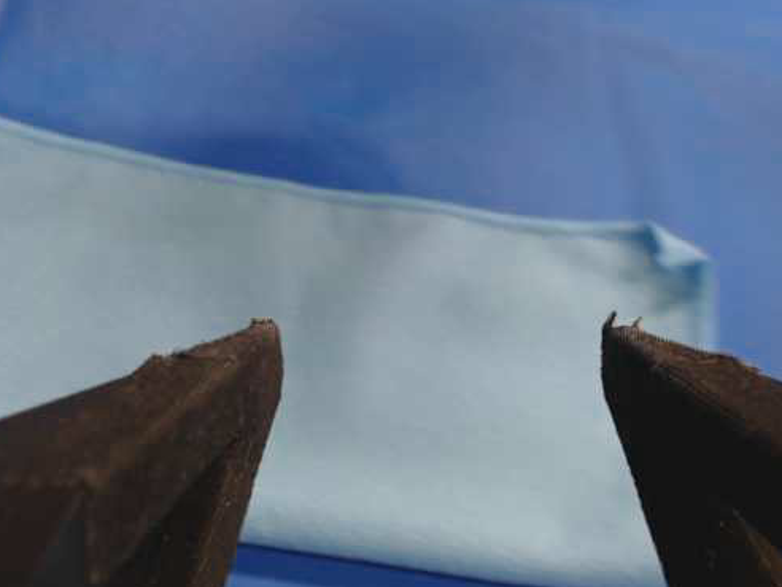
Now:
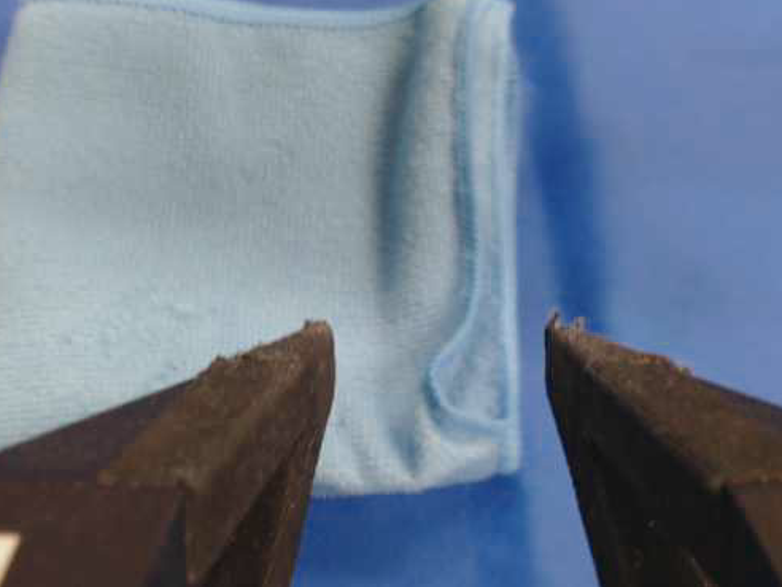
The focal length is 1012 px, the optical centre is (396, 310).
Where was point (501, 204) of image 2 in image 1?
hidden
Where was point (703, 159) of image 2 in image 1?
out of view
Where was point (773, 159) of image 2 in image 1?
out of view
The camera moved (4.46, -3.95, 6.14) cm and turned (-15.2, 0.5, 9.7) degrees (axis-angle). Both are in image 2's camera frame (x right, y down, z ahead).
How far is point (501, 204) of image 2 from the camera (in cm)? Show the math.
Match in image 1: hidden, so can't triangulate
Depth ≈ 27.8 cm
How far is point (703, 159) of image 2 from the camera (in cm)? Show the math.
Match in image 1: out of view, so can't triangulate
Depth ≈ 28.8 cm
